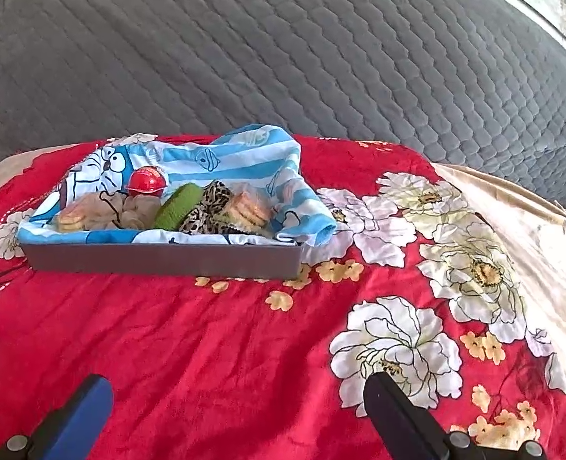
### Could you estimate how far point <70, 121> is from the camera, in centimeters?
57.6 cm.

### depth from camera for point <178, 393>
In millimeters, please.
170 mm.

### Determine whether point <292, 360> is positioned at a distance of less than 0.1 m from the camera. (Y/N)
N.

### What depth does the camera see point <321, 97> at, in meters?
0.621 m.

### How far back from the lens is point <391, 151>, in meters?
0.539 m.

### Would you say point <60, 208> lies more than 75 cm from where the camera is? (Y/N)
N.

